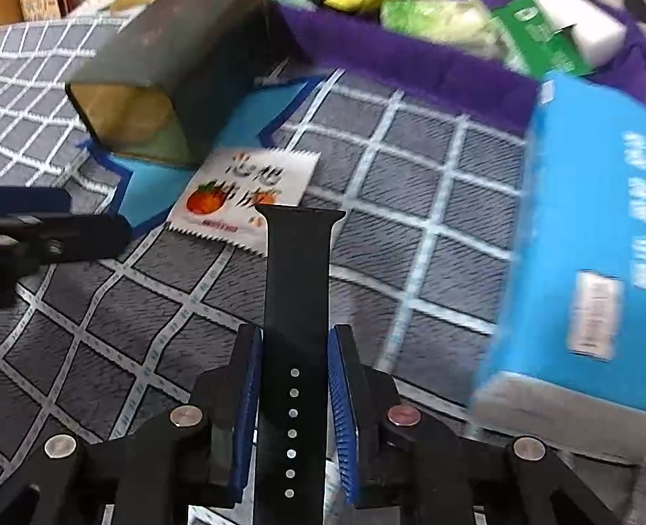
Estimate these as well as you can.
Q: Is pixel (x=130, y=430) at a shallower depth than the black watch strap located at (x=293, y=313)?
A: No.
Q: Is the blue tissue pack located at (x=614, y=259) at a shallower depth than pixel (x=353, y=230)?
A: Yes.
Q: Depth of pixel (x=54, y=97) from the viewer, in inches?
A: Around 10.7 inches.
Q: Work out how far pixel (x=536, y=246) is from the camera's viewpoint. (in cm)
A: Around 11.9 centimeters.
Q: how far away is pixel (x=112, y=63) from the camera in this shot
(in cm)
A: Around 18.1 centimeters.
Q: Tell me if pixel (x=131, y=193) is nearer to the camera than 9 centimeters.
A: No.
